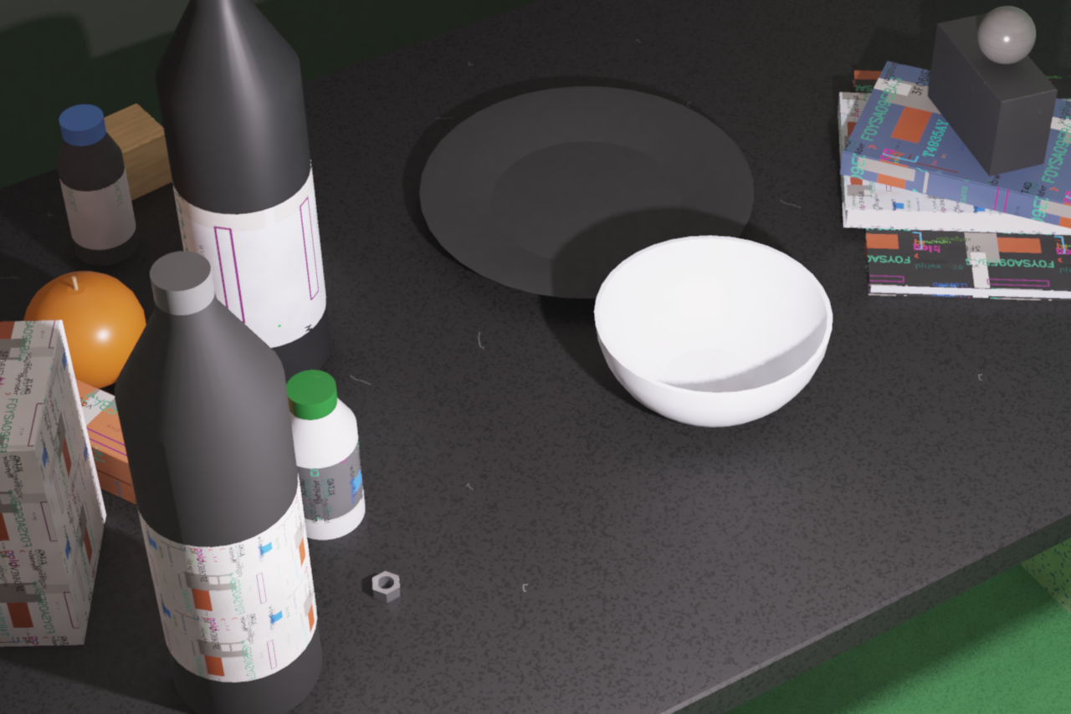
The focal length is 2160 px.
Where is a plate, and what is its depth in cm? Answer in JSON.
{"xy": [580, 186], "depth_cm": 159.3}
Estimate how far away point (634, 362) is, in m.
1.443
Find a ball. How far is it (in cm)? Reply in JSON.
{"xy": [1006, 34], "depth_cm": 148.1}
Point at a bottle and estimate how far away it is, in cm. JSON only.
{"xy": [219, 499], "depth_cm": 111.8}
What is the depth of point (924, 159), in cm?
153.9
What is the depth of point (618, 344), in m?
1.438
